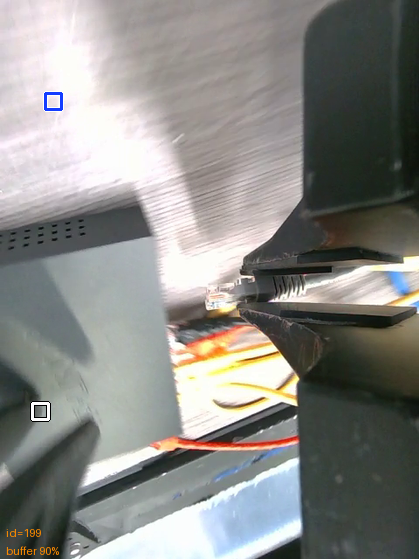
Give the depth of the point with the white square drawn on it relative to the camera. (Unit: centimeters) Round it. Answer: Approximately 16 cm
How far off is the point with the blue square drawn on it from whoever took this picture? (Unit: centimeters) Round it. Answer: Approximately 11 cm
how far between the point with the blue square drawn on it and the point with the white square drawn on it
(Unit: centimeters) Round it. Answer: Approximately 14 cm
